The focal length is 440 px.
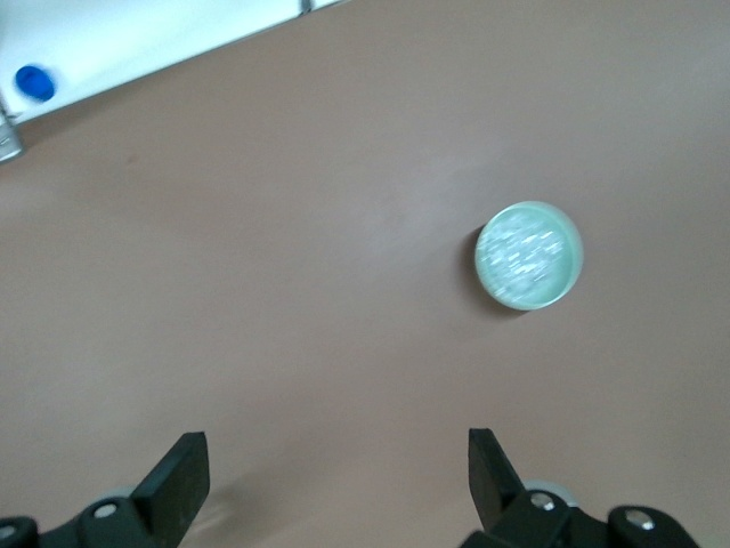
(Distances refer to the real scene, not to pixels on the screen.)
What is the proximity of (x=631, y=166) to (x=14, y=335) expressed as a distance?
85.8 centimetres

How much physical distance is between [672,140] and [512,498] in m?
0.717

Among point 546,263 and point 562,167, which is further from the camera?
point 562,167

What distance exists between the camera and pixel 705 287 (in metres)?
0.634

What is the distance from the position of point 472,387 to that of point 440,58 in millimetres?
457

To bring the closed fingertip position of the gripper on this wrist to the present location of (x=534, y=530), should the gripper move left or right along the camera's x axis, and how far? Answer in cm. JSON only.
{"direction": "right", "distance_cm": 4.7}

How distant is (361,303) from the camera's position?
1.927ft

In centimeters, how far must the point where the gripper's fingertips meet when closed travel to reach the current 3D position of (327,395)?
42.6

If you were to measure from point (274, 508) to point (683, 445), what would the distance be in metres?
0.573

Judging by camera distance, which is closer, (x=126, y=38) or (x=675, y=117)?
(x=126, y=38)

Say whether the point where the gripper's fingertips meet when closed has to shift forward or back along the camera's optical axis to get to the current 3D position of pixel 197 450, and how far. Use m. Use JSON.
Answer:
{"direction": "back", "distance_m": 0.023}

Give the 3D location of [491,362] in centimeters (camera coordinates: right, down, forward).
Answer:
(16.8, 11.8, 59.9)

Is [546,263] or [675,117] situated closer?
[546,263]

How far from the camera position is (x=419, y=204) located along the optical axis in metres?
0.601

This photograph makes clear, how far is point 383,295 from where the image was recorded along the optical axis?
0.591m

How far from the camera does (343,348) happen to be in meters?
0.582

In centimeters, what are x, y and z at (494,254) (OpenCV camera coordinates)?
(16.4, -2.8, 57.0)

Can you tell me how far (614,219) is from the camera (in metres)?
0.626

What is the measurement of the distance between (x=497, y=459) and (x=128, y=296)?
555 mm

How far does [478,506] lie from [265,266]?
483mm

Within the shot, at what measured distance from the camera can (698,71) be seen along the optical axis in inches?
25.61

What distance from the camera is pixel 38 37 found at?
20.96 inches

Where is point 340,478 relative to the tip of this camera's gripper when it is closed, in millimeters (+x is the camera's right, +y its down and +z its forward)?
(-25, 204, 408)

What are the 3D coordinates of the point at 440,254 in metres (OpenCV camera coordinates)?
(0.099, -0.030, 0.600)

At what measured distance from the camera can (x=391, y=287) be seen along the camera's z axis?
0.592m
